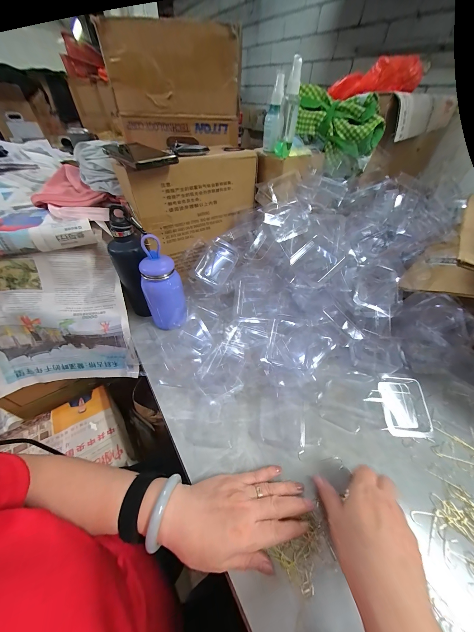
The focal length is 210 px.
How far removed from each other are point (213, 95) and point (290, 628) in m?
0.980

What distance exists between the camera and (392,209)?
1.593 feet

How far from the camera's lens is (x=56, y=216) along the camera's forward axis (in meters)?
0.427

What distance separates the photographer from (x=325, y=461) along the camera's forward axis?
298 mm

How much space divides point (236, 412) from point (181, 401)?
9.4cm

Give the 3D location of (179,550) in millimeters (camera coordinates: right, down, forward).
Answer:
(-58, 238, 212)

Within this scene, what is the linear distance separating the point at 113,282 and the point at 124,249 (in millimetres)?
123

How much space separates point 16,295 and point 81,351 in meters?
0.160

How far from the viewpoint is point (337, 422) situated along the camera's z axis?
0.339 m

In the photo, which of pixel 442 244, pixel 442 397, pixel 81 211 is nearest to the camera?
pixel 442 397

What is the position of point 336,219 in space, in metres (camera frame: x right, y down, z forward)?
(0.215, -0.209, 0.454)

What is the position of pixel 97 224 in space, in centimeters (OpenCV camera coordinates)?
(-30.1, -19.7, 45.3)

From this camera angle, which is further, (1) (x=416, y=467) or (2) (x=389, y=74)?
(2) (x=389, y=74)

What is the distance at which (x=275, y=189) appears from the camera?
1.552 feet

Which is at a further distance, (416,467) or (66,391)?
(66,391)

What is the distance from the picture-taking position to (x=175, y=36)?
13.77 inches

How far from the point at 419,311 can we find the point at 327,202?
30.2 centimetres

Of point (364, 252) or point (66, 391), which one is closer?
point (364, 252)

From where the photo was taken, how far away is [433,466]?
303mm

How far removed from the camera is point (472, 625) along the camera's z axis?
0.211 m

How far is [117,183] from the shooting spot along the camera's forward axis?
493 millimetres

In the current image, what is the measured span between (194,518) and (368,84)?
916 mm

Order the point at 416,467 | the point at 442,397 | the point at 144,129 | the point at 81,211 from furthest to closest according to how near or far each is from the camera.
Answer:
the point at 144,129, the point at 81,211, the point at 442,397, the point at 416,467
